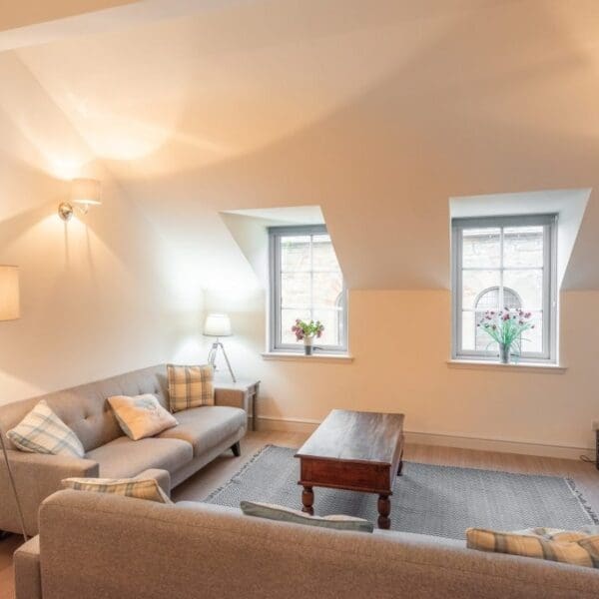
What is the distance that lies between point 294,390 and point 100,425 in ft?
6.47

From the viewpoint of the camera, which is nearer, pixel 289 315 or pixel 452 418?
pixel 452 418

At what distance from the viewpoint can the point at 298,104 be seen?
9.16ft

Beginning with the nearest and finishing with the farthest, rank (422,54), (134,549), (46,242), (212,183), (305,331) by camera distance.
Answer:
(134,549)
(422,54)
(46,242)
(212,183)
(305,331)

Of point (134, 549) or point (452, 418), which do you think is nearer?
point (134, 549)

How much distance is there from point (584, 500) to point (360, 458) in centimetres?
169

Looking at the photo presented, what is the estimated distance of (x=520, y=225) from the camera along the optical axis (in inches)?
162

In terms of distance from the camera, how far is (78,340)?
329cm

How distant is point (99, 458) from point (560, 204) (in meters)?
3.80

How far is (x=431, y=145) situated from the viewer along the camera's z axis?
9.57 ft

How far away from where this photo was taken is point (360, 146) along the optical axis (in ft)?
9.94

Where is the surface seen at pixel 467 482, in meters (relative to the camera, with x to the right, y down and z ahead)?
(1.22, 1.33, 3.36)

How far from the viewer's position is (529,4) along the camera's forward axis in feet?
6.62

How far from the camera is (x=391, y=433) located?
120 inches

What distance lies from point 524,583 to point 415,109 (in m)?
2.40

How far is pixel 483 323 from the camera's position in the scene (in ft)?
13.8

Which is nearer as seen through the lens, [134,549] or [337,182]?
[134,549]

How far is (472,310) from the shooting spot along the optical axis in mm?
4270

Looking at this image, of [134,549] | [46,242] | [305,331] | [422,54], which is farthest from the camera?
[305,331]

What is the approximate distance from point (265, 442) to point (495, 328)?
2.32 metres

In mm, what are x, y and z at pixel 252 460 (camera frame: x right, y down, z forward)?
(-389, 1322, 3791)

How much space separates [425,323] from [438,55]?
2.39 m

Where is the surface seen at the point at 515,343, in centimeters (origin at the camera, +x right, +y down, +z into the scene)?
(194, 40, 415)
